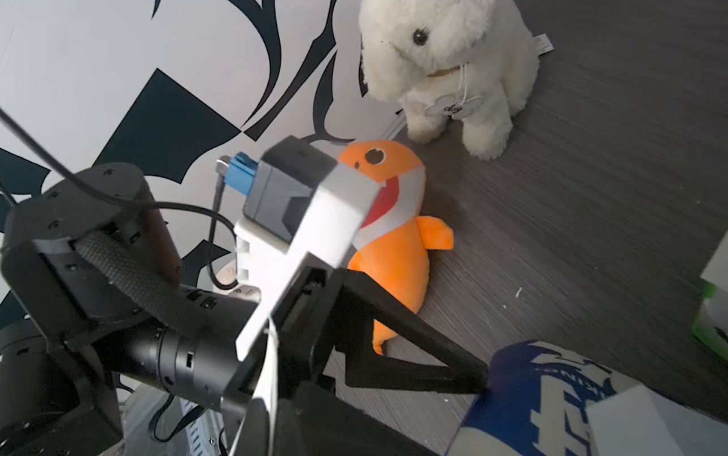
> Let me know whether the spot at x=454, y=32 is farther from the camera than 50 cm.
Nope.
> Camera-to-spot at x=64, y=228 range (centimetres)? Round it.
Roughly 14 cm.
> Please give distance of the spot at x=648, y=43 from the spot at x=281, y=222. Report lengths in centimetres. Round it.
Roughly 44 cm.
